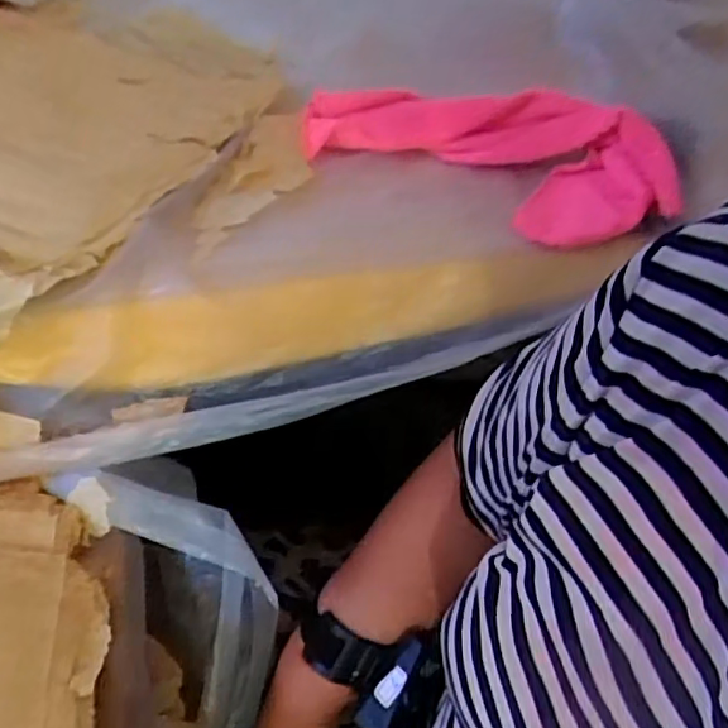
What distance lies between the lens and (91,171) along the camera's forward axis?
0.561 m

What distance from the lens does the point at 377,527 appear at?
0.524 meters

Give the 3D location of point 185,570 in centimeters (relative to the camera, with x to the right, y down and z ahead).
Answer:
(-13.5, 15.6, 55.0)

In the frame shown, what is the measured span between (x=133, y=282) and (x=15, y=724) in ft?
0.934

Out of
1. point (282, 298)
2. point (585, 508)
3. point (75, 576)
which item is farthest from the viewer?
point (282, 298)

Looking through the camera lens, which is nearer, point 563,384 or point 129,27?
point 563,384

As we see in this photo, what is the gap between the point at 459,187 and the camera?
2.008ft

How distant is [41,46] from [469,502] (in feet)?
1.945

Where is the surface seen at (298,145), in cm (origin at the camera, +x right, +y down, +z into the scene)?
(-5.6, -18.8, 63.2)

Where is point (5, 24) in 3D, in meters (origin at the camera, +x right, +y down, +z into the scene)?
(-0.371, -0.351, 0.756)

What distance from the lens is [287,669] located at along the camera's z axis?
51.8cm

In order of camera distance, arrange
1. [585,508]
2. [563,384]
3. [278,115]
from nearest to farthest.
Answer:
1. [585,508]
2. [563,384]
3. [278,115]

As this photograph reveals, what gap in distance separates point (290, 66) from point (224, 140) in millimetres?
156

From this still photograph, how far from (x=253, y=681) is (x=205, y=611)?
0.204 ft

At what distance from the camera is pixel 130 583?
0.526 metres

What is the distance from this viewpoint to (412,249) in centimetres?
56.9

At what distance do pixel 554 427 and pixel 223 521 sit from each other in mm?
301

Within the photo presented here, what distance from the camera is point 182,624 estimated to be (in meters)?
0.550

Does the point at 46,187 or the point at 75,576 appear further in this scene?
the point at 46,187

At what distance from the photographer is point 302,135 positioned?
24.82 inches

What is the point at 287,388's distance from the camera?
0.547 meters

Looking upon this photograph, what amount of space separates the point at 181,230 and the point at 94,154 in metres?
0.097

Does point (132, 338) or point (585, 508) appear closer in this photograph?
point (585, 508)
